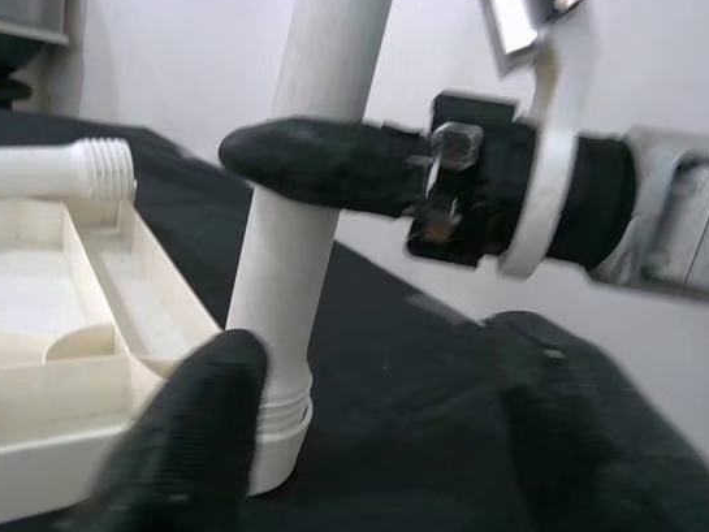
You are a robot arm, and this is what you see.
estimated depth of pixel 280,256 = 177 millimetres
estimated depth of pixel 282,143 = 154 millimetres
estimated depth of pixel 449,146 = 154 millimetres
estimated depth of pixel 509,353 = 83 millimetres
